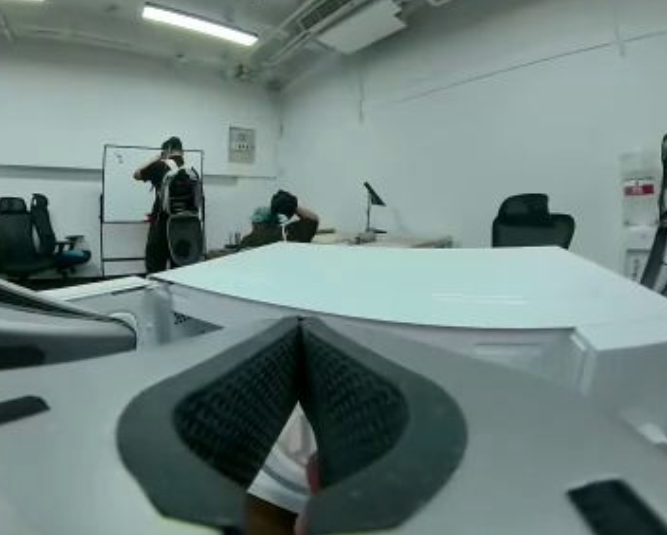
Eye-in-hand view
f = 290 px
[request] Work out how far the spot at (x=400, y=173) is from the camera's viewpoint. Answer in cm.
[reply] 277 centimeters
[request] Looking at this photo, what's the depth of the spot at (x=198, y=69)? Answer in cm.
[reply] 313 centimeters
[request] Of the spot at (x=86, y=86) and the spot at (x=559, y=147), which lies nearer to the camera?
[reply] the spot at (x=559, y=147)
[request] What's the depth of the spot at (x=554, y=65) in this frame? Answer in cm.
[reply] 152 centimeters
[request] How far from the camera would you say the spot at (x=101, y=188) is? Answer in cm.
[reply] 285 centimeters
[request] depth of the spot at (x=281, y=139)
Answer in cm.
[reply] 415 centimeters
